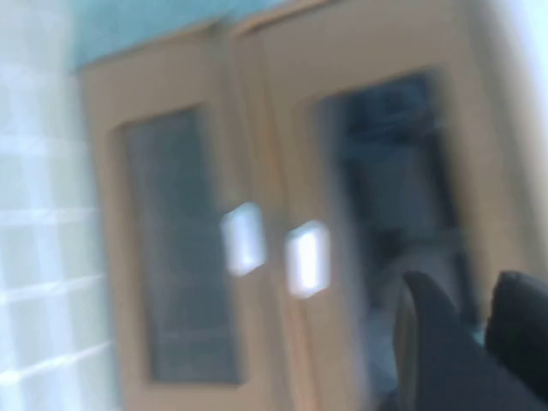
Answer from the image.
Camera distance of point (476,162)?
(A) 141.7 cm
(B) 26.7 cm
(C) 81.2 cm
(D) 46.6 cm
(B)
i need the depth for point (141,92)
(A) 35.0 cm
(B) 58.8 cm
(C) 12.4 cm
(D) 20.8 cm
(A)
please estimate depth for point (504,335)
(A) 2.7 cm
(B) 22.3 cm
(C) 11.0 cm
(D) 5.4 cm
(C)
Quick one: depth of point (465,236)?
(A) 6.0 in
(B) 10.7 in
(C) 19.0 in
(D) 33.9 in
(B)
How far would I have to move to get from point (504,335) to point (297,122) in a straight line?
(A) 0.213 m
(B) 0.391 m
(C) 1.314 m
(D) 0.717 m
(A)
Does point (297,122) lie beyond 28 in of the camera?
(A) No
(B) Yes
(A)
